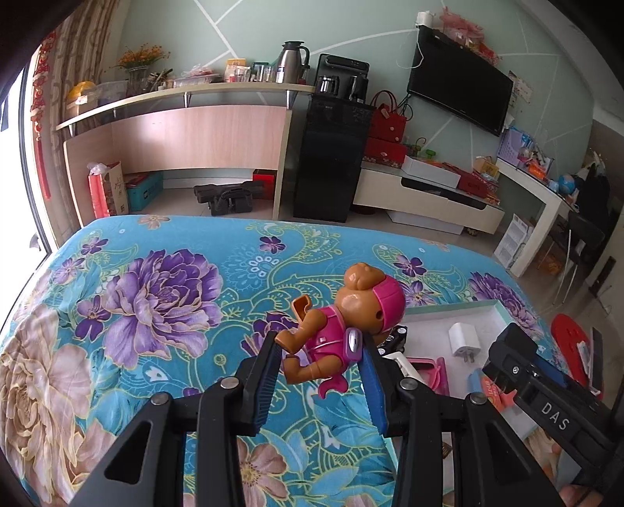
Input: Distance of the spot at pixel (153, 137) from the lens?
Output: The spot at pixel (153, 137) sits about 103.6 cm away.
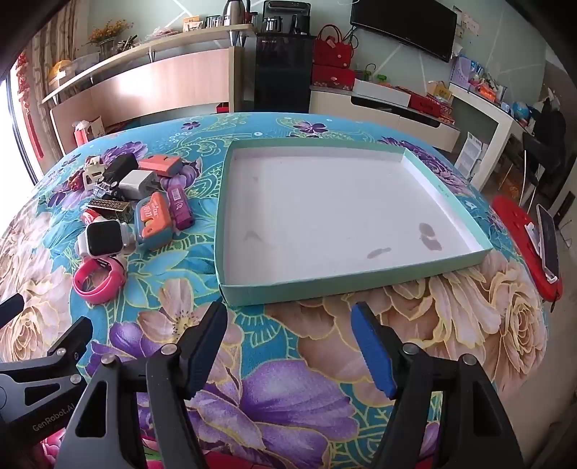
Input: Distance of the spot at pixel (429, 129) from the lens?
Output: The spot at pixel (429, 129) sits about 125.5 cm away.
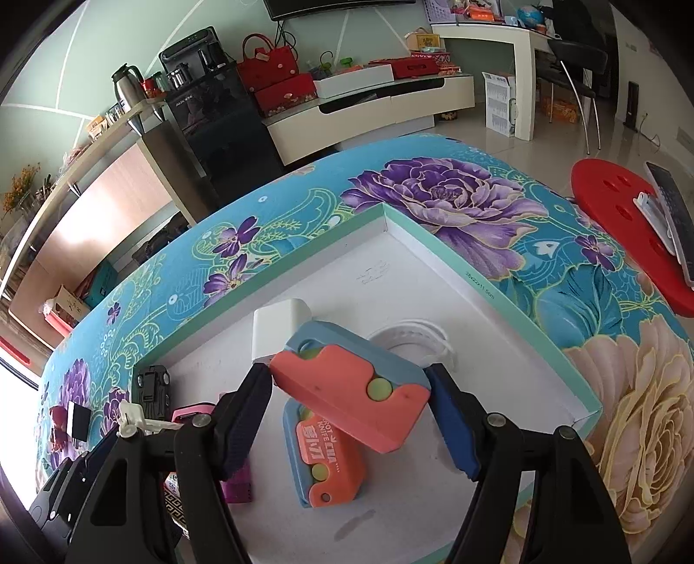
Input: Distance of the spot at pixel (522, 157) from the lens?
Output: The spot at pixel (522, 157) sits about 101.6 cm away.
